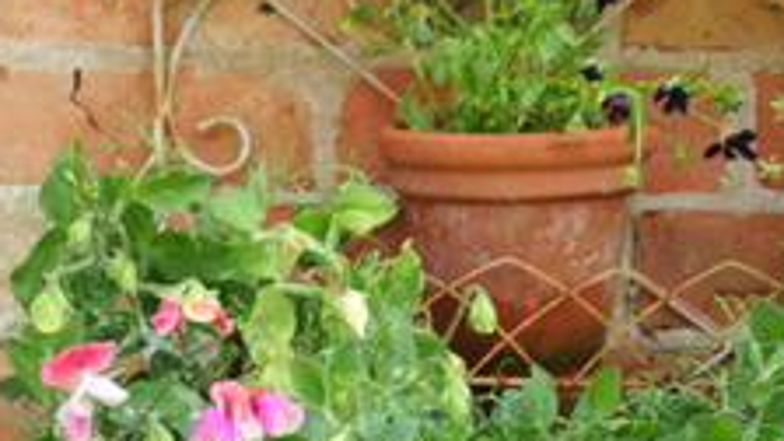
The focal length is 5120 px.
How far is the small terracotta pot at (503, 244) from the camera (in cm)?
274.1
